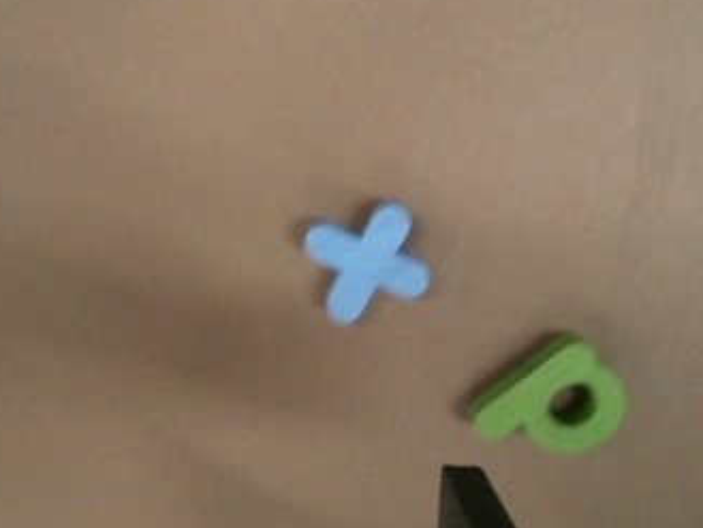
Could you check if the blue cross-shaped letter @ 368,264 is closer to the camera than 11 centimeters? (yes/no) no
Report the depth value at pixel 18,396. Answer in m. Approximately 0.205 meters.
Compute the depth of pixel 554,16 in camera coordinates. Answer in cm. The depth is 18.8 centimeters.
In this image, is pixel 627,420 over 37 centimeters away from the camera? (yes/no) no
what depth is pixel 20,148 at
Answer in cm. Approximately 18.9 centimeters.
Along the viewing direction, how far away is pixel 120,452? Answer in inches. It's roughly 8.3 inches from the lens.
